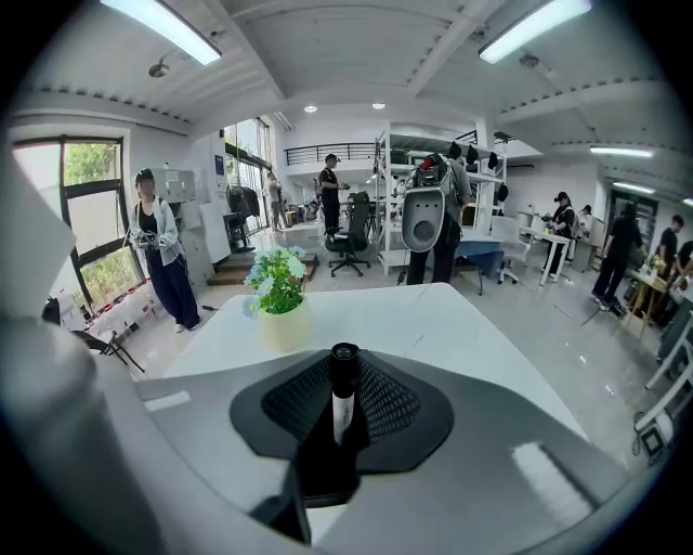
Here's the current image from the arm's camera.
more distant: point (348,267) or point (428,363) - point (348,267)
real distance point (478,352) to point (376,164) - 2630 millimeters
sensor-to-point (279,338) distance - 278 millimeters
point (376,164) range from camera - 2176 millimeters
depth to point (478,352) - 240 millimeters
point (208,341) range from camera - 287 millimeters
